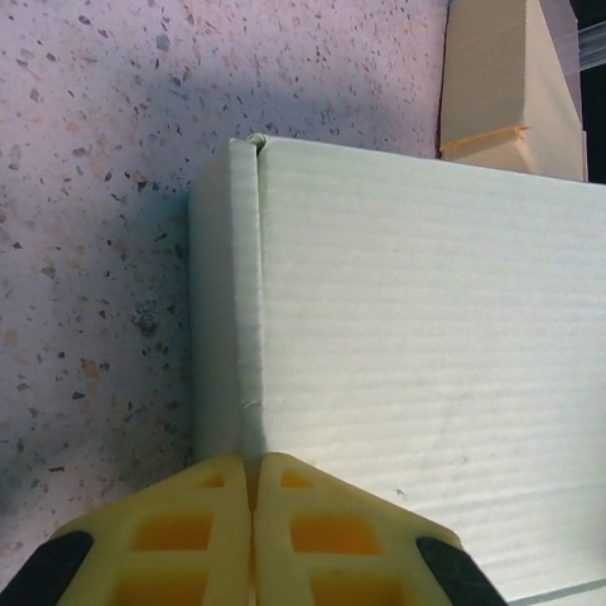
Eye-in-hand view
How much farther forward along the approach axis is the paper box seen at x=424, y=328 than the fingertips (mm)? Number only. 35
In tool terms, how much left/right and up/down until the tool tip points at the paper box seen at x=424, y=328 (mm)? Number only. Count right and up as positive. [41, 14]
